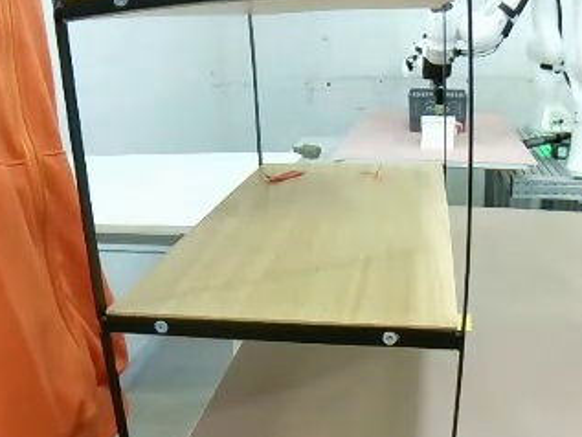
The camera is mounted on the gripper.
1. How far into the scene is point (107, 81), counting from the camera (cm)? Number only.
230.5
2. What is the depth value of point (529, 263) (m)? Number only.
0.851
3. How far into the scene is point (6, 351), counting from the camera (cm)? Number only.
53.2
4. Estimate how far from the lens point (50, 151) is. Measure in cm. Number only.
62.8
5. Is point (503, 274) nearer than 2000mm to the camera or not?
yes
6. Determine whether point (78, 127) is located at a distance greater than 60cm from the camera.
no
